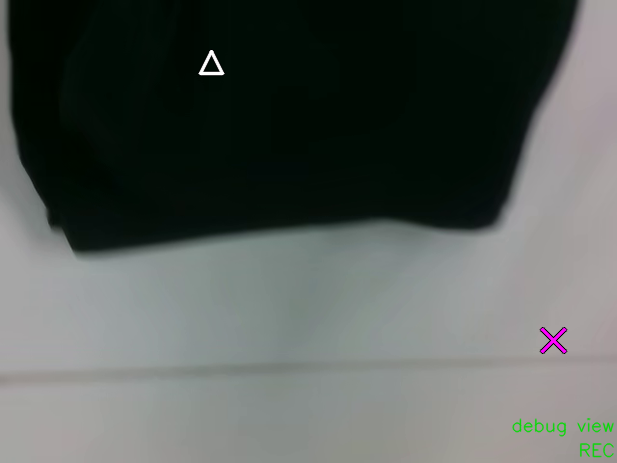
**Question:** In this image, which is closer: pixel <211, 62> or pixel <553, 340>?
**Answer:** pixel <211, 62>

